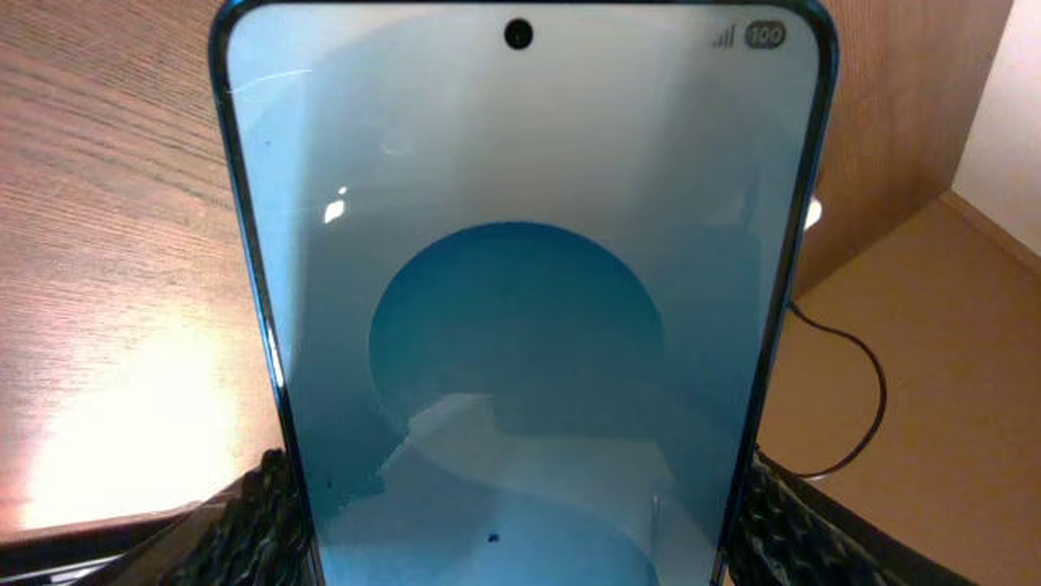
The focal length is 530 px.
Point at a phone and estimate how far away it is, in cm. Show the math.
Location: (526, 168)
Edge pixels: (256, 293), (788, 293)
Span in pixels = 788 − 256 = 532 px
Real span ≈ 7.4 cm
Depth = focal length × real span ÷ span in pixels = 530 × 7.4 ÷ 532 = 7.4 cm
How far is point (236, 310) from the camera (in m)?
0.275
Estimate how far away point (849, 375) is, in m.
0.775
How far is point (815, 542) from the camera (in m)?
0.067
